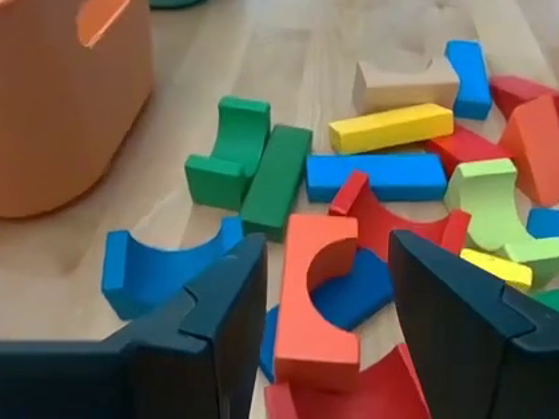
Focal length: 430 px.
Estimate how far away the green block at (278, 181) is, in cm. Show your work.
Actual size ≈ 2.4 cm
Edge pixels: (256, 174), (298, 188)
Size in the image = √((298 - 256)² + (188 - 174)²) = 44 px
Depth = focal length · actual size / size in the image = 430 · 2.4 / 44 = 23.5 cm
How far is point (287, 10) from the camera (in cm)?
38.7
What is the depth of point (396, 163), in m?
0.24
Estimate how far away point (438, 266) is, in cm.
8.3
